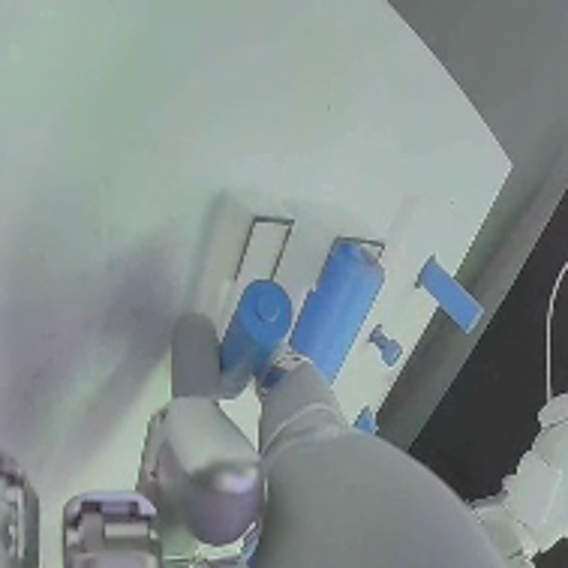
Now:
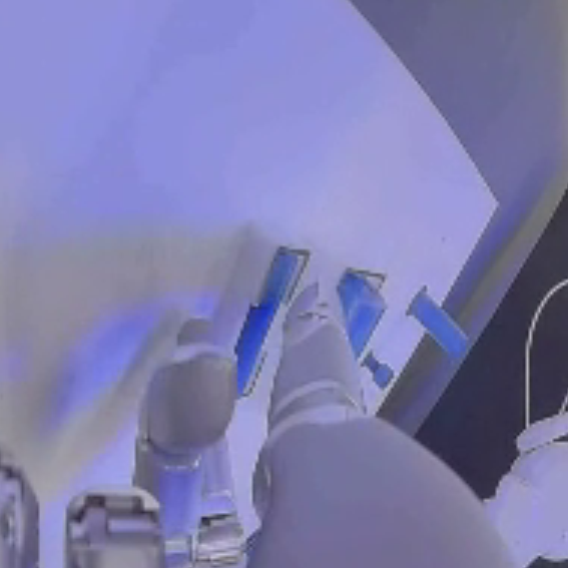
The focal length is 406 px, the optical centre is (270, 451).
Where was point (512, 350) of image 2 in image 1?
[533, 319]
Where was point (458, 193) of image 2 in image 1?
[468, 156]
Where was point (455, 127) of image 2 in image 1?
[460, 87]
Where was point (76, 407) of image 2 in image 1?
[62, 403]
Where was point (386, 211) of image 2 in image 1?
[388, 179]
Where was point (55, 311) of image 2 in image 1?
[29, 308]
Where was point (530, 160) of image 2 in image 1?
[545, 121]
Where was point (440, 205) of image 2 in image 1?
[449, 170]
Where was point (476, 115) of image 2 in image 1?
[483, 73]
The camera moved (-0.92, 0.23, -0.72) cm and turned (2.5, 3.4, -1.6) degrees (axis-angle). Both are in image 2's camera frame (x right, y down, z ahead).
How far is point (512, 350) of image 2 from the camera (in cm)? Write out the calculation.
Match in image 1: (533, 319)
Lens distortion: too large to triangulate
Depth ≈ 62.2 cm
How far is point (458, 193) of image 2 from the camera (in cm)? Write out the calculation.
Match in image 1: (468, 156)
Lens distortion: too large to triangulate
Depth ≈ 22.7 cm
